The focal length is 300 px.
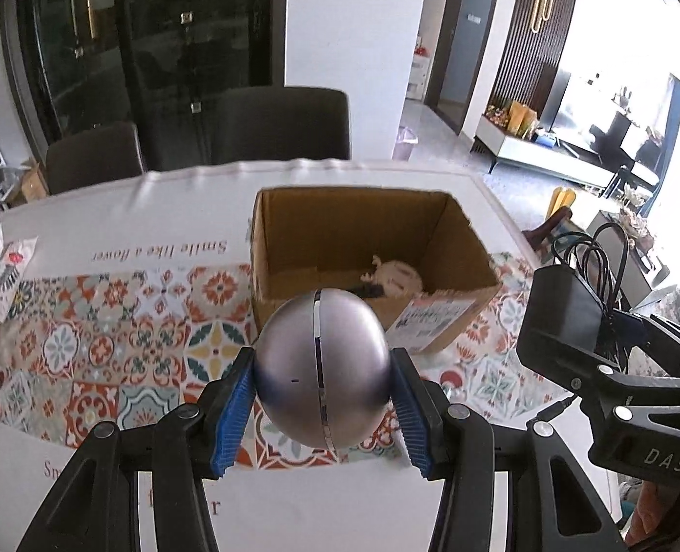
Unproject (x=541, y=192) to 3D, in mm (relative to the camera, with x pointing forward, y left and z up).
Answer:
(2180, -1823, 746)

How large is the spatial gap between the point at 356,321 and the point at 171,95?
5.315 ft

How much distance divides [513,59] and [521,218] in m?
1.38

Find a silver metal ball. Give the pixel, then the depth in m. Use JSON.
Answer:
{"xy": [321, 377], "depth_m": 0.095}

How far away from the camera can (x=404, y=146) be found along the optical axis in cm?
181.8

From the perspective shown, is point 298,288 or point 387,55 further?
point 387,55

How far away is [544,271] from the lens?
12.7cm

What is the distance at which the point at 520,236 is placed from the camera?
0.55m

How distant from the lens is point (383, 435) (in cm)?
30.6

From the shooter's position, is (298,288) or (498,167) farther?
(498,167)

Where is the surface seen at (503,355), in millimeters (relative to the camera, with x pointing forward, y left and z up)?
(382, -240, -115)

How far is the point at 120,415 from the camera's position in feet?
0.88

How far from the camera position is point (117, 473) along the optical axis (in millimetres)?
45

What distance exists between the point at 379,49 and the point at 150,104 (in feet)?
3.80

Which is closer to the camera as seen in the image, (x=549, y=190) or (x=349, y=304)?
(x=349, y=304)

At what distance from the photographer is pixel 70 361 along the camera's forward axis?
0.949ft

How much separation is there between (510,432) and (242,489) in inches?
11.70

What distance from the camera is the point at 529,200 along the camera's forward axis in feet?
6.69
